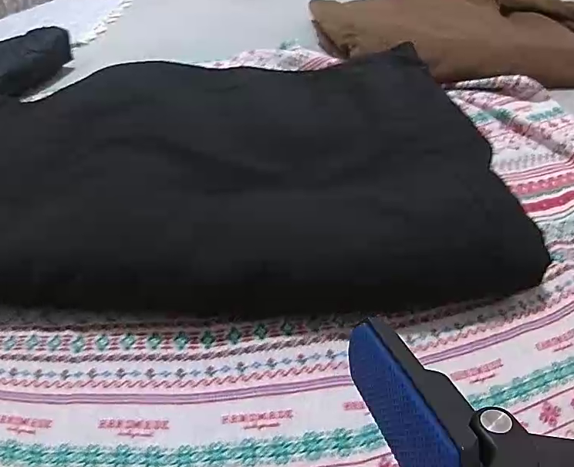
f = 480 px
Prompt: Is the camera more than 200 centimetres away from the point at x=314, y=31? Return a boolean.
Response: false

Prompt: The point at x=69, y=179 is how far from the camera? Report lengths in centimeters. Answer in a sentence.
Response: I'd say 37 centimetres.

Prompt: Tell me which of the point at x=513, y=11 and the point at x=21, y=431 sits nearer to the lens. Answer in a sentence.
Response: The closer one is the point at x=21, y=431.

Prompt: How far into the scene is the point at x=317, y=96, counting from the camera? Report lengths in centimeters. Tell me briefly.
Response: Close to 48 centimetres.

Prompt: What depth would a depth sensor at the camera report for the point at x=86, y=245? Report lengths in centimeters. Answer in a sentence.
Response: The camera is 30 centimetres from the point at x=86, y=245.

Prompt: depth from camera for the point at x=225, y=394
Report lengths in centimeters. Tell me briefly.
Response: Close to 27 centimetres.

Prompt: How much is the distance from the point at x=21, y=431 to the point at x=69, y=179? Report lengths in centimeters. Answer in a sentence.
Response: They're about 22 centimetres apart.

